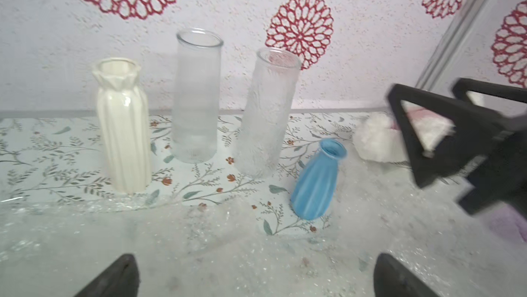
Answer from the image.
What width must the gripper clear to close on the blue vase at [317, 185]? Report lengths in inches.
About 2.0 in.
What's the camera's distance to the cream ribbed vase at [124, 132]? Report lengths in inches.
About 11.8 in.
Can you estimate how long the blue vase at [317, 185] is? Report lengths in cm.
About 12.6 cm.
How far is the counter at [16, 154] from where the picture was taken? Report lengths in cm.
About 38.1 cm.
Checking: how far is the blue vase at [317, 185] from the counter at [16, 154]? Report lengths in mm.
About 455 mm.
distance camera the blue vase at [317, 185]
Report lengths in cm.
About 35.6 cm.
